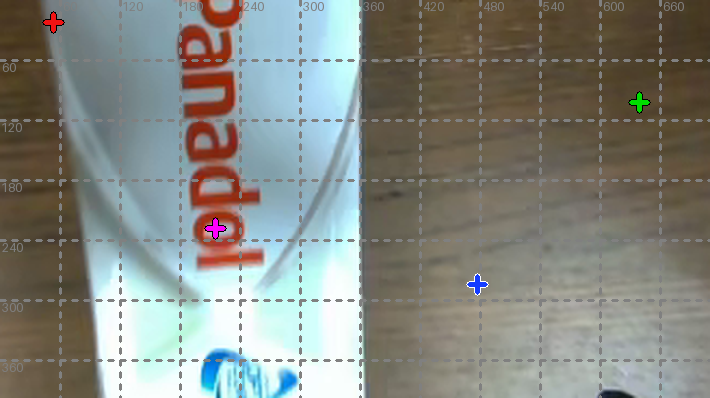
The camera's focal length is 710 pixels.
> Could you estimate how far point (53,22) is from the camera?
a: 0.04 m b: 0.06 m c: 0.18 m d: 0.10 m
d
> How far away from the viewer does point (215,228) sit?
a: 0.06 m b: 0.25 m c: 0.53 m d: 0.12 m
d
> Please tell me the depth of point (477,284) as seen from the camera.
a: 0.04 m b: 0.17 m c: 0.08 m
b
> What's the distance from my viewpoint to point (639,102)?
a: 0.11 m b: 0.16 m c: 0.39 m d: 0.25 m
b
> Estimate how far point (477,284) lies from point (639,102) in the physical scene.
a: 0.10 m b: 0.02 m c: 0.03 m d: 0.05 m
d
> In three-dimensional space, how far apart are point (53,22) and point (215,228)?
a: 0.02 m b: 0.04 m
b
